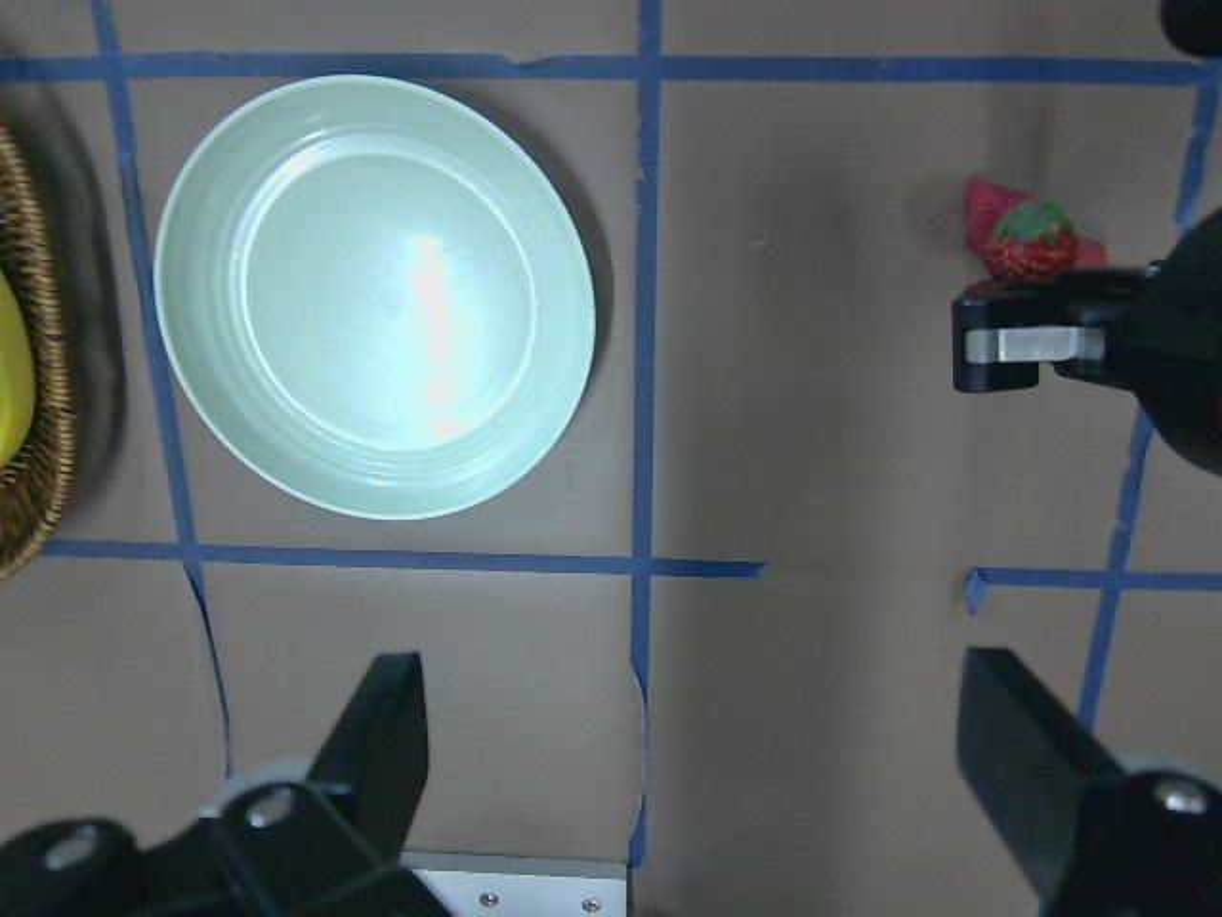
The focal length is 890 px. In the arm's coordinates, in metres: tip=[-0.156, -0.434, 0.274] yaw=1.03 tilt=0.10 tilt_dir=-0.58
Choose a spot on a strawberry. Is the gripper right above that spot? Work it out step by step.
Strawberry: at (1033, 243)
Going straight down, the gripper lands at: (664, 361)
Error right in the image ≈ 0.152 m
Error up in the image ≈ 0.056 m
Image right, in the arm's axes = (cos(yaw), sin(yaw)) = (cos(1.03), sin(1.03)) = (0.515, 0.857)
Image up, in the arm's axes = (-sin(yaw), cos(yaw)) = (-0.857, 0.515)
Move = error right * image right + error up * image up = 0.152 * (0.515, 0.857) + 0.056 * (-0.857, 0.515) = (0.030, 0.159) m
New position = tip + move = (-0.156, -0.434) + (0.030, 0.159) = (-0.126, -0.275) m
Length of the move = sqrt(0.030^2 + 0.159^2) = 0.162 m
Lined up (within 0.02 m)? 0.162 >= 0.02, so no
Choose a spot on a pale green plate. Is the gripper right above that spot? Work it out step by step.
Pale green plate: at (375, 297)
Going straight down, the gripper lands at: (664, 361)
Error right in the image ≈ -0.135 m
Error up in the image ≈ 0.033 m
Image right, in the arm's axes = (cos(yaw), sin(yaw)) = (cos(1.03), sin(1.03)) = (0.515, 0.857)
Image up, in the arm's axes = (-sin(yaw), cos(yaw)) = (-0.857, 0.515)
Move = error right * image right + error up * image up = -0.135 * (0.515, 0.857) + 0.033 * (-0.857, 0.515) = (-0.098, -0.099) m
New position = tip + move = (-0.156, -0.434) + (-0.098, -0.099) = (-0.254, -0.533) m
Length of the move = sqrt((-0.098)^2 + (-0.099)^2) = 0.139 m
Lined up (within 0.02 m)? 0.139 >= 0.02, so no
